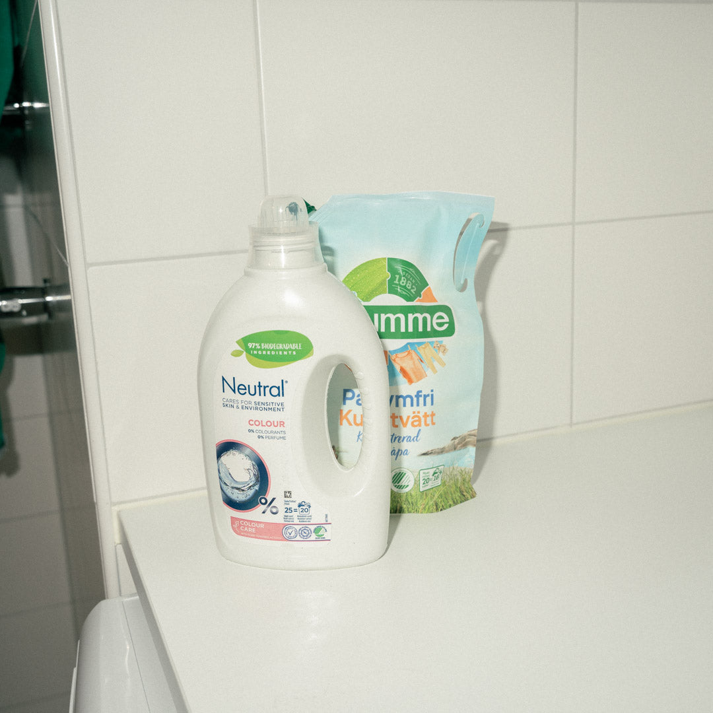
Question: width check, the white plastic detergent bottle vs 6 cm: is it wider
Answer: yes

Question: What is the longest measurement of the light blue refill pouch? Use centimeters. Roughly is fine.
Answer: 25

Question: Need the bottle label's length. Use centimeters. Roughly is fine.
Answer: 15

